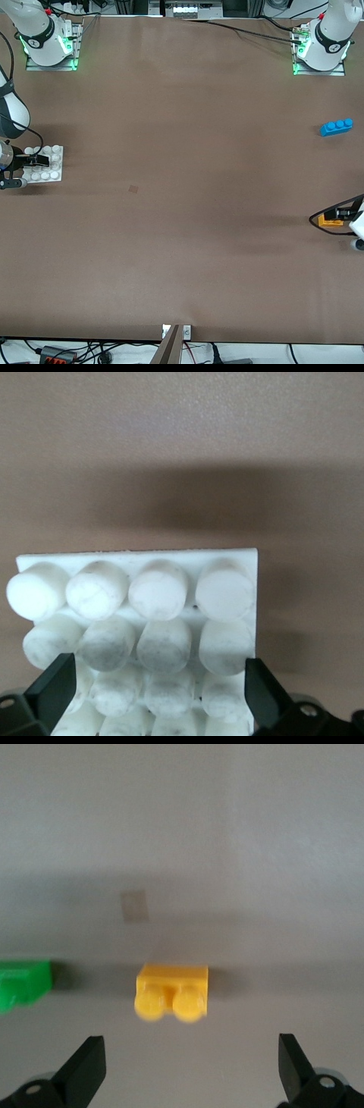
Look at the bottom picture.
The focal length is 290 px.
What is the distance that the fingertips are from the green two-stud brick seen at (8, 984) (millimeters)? Approx. 176 millimeters.
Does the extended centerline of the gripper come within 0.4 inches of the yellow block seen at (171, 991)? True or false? False.
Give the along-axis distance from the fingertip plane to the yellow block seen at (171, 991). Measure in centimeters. Approx. 9.7 centimeters.
